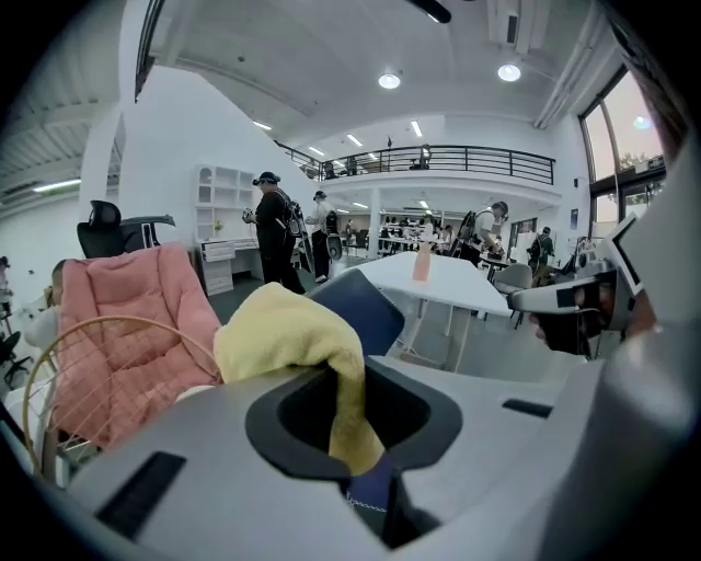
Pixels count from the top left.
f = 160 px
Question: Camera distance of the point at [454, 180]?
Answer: 379.5 cm

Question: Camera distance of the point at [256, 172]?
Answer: 244.2 cm

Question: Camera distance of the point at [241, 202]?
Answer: 231.3 cm

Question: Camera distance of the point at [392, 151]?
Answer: 484.0 cm

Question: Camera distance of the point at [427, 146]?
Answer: 408.3 cm

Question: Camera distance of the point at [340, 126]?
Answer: 487.7 cm

